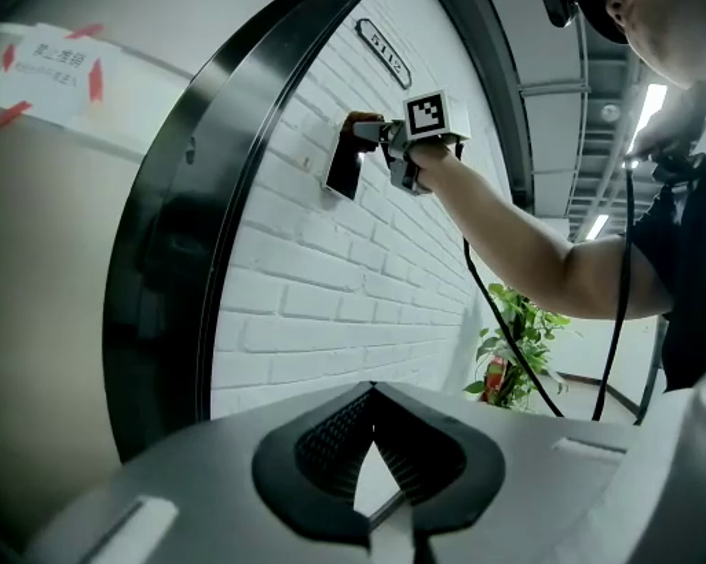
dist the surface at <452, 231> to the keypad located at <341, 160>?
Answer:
Roughly 26.5in.
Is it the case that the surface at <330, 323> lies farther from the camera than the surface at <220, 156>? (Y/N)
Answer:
Y.
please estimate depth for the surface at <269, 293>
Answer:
Roughly 13.1in.
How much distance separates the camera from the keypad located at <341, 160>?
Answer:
Roughly 14.4in.
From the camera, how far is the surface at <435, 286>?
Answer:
Roughly 30.6in.
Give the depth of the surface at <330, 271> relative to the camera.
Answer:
Roughly 16.4in.
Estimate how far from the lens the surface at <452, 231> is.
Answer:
Roughly 33.6in.
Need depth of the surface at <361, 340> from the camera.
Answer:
Roughly 19.9in.
